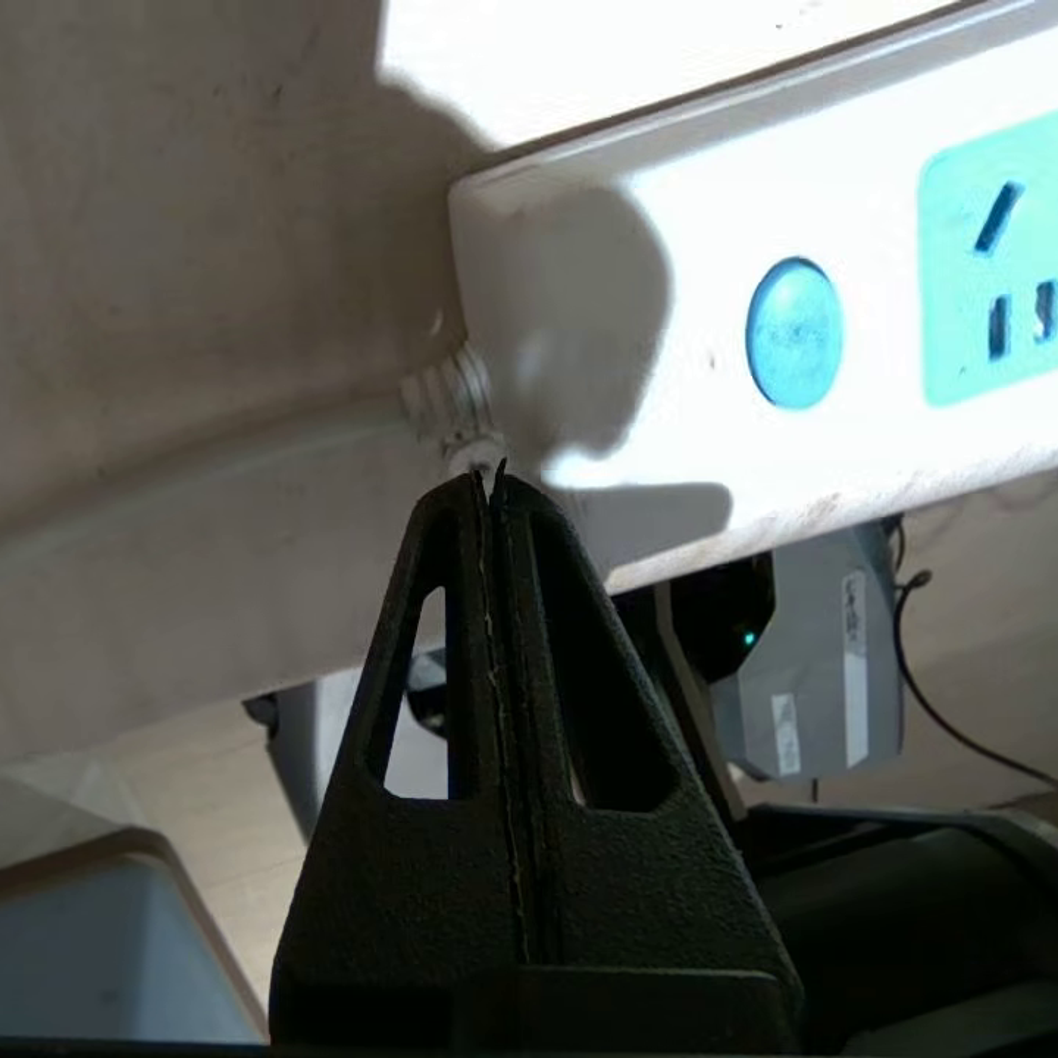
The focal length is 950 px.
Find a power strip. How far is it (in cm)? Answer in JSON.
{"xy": [761, 218], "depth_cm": 12.2}
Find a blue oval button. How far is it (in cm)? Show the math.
Position in the image: (794, 318)
Endpoints: (794, 259), (794, 409)
Size in the image = 409 − 259 = 150 px
True size ≈ 2.0 cm
Depth = focal length × true size / size in the image = 950 × 2.0 / 150 = 12.7 cm
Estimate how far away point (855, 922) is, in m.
0.342
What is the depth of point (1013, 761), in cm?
123.3
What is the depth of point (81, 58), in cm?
11.9
